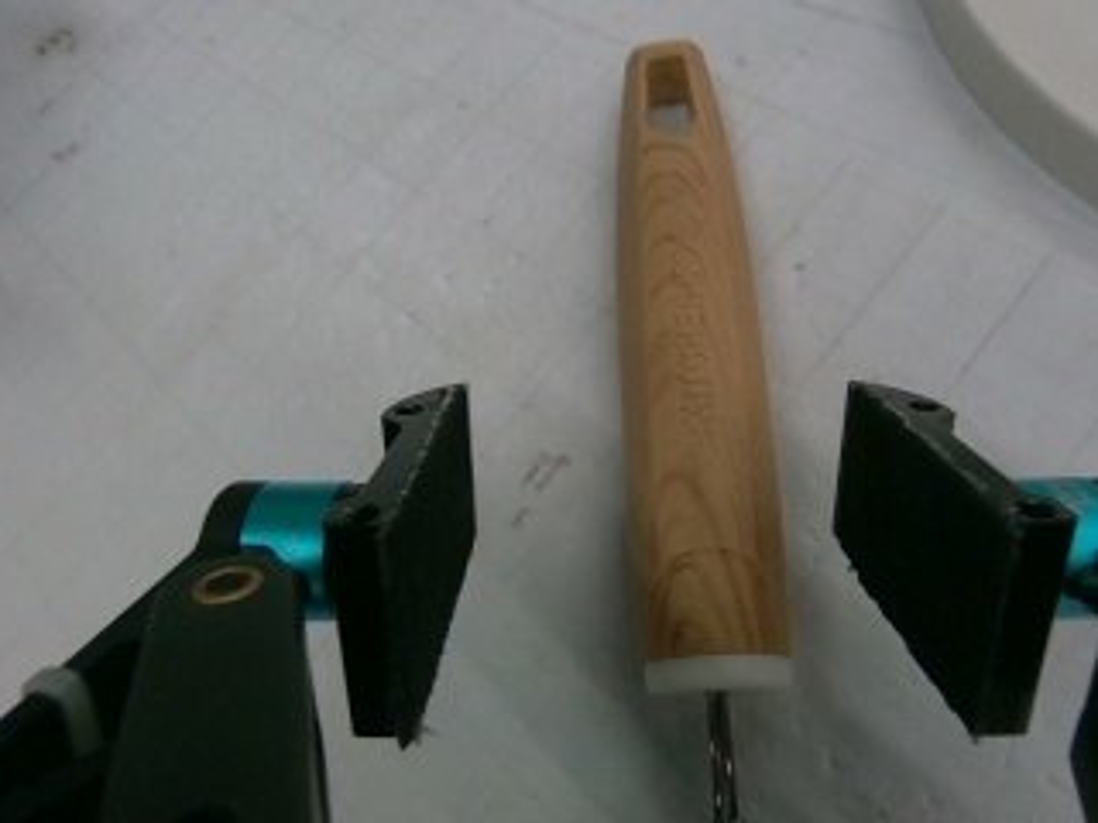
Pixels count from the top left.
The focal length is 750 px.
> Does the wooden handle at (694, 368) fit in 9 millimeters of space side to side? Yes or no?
no
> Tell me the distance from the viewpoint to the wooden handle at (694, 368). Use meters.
I'd say 0.112 meters.
